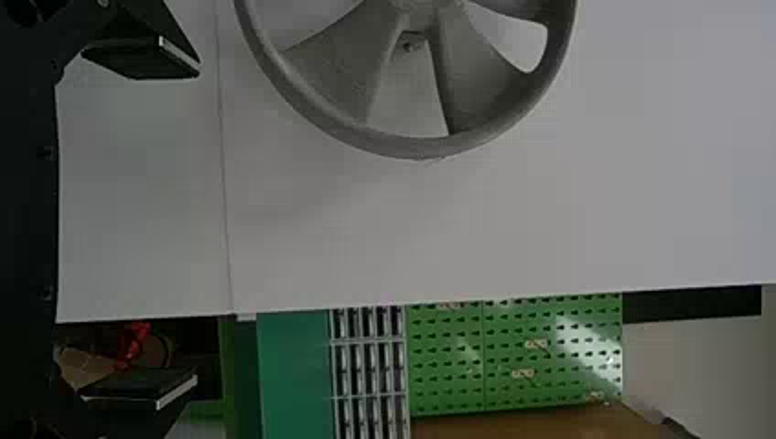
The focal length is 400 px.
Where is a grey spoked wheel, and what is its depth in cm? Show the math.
Pixel: (324, 74)
Opposite edges: (271, 79), (551, 79)
Apparent size = 551 - 271 = 280 px
True size ≈ 23.2 cm
Distance from the camera = focal length × true size / apparent size = 400 × 23.2 / 280 = 33.1 cm
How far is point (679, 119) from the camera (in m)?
0.436
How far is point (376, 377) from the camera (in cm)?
114.4
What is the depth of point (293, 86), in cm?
29.2
